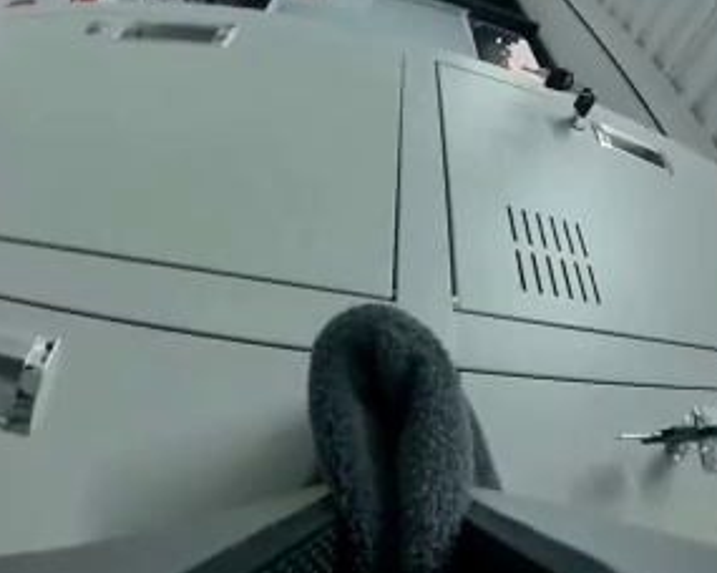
What's the distance to the point at (705, 212) from the camera position?
11.9 in
Looking at this photo, what's the depth of the point at (662, 506)?
5.8 in
How far from the camera would you say the point at (449, 16) is?
94.6 in
What's the z-distance of the point at (662, 327) from the camera?
8.2 in
Tell me how far it is between the point at (237, 380) and the point at (547, 214).
8.6 in
